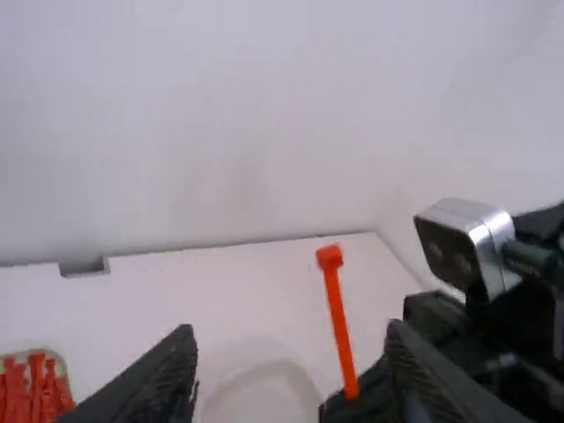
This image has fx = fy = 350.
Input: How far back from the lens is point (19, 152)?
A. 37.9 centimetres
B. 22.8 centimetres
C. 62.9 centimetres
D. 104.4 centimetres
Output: A. 37.9 centimetres
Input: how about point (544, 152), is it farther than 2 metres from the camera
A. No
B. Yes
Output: A. No
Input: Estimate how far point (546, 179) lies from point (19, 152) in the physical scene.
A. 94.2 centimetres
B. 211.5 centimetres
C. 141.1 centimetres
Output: A. 94.2 centimetres
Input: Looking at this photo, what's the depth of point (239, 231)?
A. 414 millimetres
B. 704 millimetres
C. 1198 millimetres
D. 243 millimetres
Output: B. 704 millimetres
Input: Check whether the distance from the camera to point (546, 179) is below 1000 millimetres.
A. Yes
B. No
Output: A. Yes
